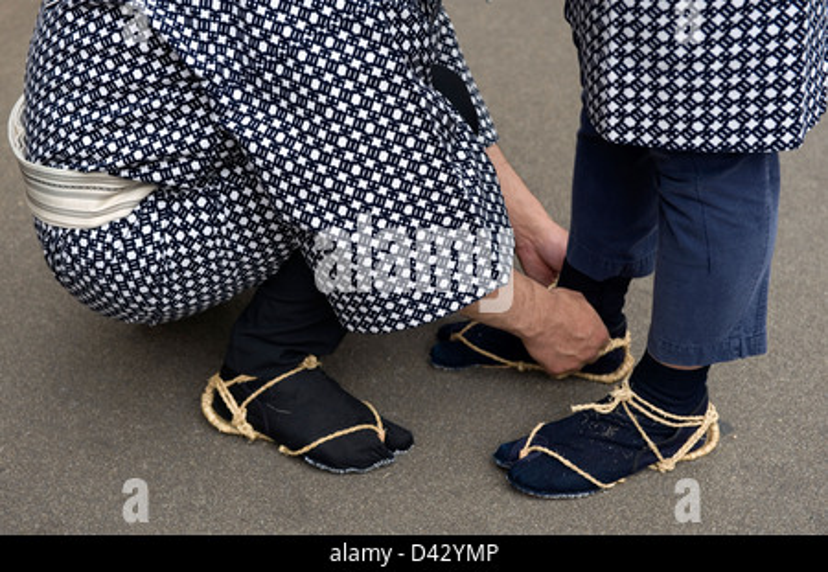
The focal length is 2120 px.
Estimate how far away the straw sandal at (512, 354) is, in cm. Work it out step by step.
Edge pixels: (430, 349), (632, 355)
Physical size: about 24.7 cm
Size in pixels = sqrt((632 - 430)^2 + (355 - 349)^2) = 202 px
Distance from the camera = focal length * physical size / size in pixels = 2120 * 24.7 / 202 = 259.2 cm
